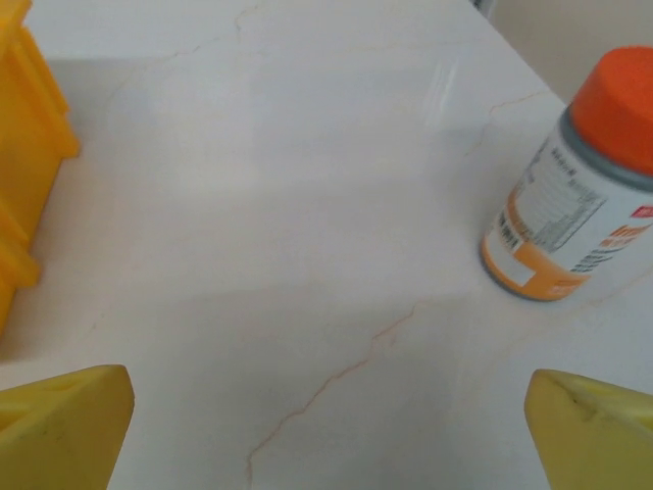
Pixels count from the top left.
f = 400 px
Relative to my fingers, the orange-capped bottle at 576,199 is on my right.
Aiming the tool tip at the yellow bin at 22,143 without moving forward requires 0.15 m to the left and 0.03 m up.
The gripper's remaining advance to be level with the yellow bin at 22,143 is 0.12 m.
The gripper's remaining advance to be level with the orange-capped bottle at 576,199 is 0.08 m.
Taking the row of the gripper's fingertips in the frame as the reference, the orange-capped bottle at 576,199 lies above it.
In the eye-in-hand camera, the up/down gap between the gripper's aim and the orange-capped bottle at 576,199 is 0.02 m up.
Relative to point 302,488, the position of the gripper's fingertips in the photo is higher.
